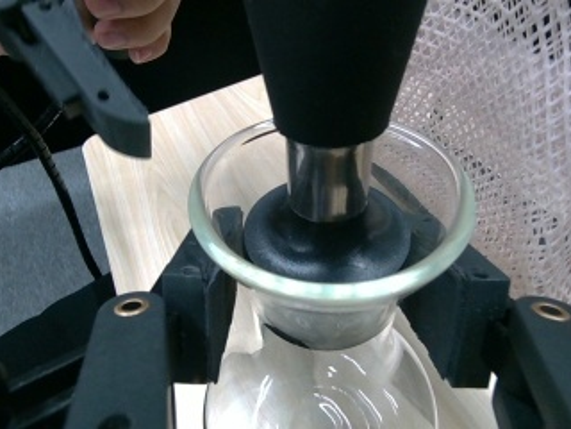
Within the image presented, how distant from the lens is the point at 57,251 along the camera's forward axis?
121.4cm

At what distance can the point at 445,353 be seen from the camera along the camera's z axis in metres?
0.08

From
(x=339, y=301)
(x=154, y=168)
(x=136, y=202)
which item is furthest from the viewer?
(x=154, y=168)

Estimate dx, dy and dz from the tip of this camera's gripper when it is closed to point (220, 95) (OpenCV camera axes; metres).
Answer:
(-0.099, -0.173, 0.430)

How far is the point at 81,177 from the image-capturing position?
138.2 centimetres

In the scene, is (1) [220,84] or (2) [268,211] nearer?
(2) [268,211]

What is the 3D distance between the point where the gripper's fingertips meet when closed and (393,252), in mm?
39

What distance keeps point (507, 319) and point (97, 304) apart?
441 millimetres

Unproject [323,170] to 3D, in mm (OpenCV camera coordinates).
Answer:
(7, -8, 68)

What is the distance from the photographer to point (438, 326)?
0.267ft

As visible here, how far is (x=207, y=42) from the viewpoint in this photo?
1232mm

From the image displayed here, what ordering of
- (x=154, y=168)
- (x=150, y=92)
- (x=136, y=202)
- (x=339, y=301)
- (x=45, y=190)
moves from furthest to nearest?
(x=45, y=190) > (x=150, y=92) > (x=154, y=168) > (x=136, y=202) > (x=339, y=301)

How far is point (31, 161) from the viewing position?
152.1cm

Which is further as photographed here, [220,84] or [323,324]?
[220,84]

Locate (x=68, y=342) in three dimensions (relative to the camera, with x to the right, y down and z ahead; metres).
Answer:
(-0.224, 0.132, 0.396)

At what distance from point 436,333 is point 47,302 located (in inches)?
49.63

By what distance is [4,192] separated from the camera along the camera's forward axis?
56.06 inches

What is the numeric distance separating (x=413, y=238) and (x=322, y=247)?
0.02m

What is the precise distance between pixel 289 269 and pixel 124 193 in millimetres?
397

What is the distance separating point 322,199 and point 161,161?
41.9 centimetres

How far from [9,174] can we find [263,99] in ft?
4.65

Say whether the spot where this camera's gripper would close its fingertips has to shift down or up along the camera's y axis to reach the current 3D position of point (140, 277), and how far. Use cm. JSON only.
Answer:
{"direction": "down", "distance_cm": 5.1}

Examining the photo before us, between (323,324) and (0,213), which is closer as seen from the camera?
(323,324)

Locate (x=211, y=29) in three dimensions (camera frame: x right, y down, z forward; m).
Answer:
(-0.232, -0.580, 1.210)

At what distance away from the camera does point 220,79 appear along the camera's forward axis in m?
1.34

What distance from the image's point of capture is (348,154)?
0.07 metres

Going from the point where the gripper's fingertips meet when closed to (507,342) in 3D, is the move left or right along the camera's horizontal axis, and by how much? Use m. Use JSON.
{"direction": "right", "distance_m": 0.032}
